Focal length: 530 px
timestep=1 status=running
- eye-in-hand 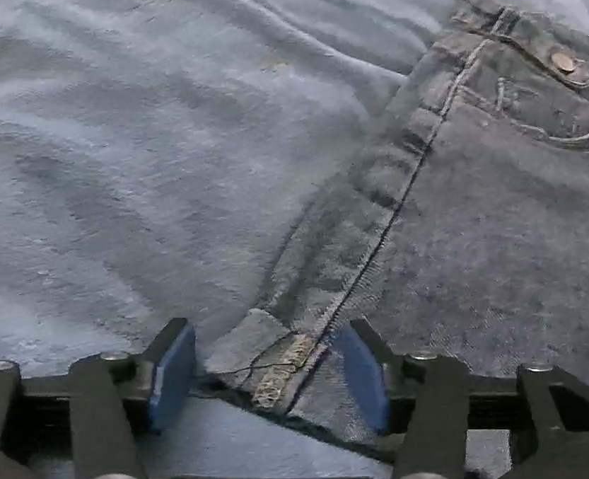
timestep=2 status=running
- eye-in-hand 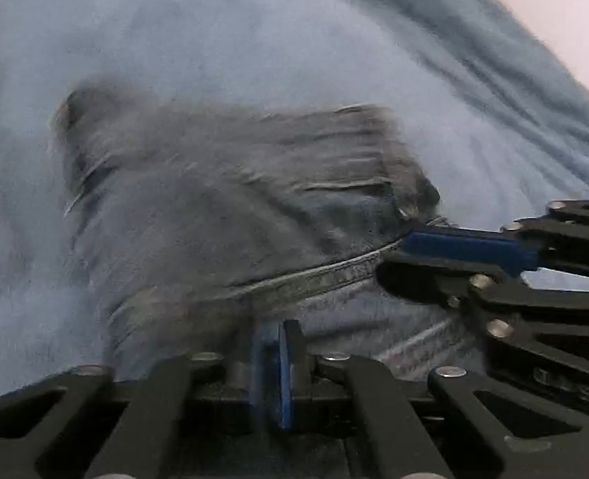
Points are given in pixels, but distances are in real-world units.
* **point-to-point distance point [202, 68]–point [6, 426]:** 22 centimeters.
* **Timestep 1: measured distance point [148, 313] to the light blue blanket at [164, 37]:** 13 centimeters.
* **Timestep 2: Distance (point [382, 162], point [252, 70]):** 11 centimeters.
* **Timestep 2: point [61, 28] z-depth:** 24 centimeters.
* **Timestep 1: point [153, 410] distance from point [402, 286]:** 13 centimeters.
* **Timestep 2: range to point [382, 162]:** 22 centimeters.
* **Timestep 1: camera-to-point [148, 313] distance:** 14 centimeters.
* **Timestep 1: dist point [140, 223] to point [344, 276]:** 8 centimeters.
